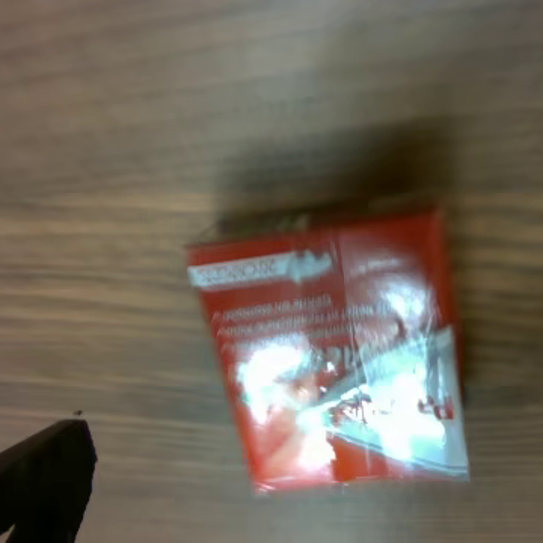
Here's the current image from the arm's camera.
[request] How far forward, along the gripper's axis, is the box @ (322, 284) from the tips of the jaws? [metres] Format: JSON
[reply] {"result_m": 0.048}
